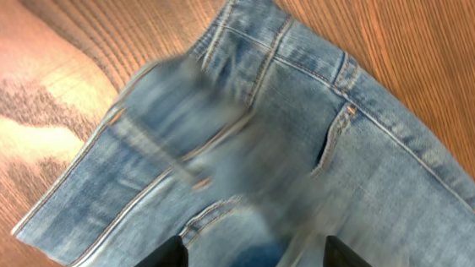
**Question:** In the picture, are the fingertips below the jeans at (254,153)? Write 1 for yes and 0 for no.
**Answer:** 1.

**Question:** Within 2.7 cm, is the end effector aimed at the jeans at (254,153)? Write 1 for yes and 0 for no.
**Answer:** 1

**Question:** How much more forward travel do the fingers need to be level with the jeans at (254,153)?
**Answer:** About 11 cm, forward only.

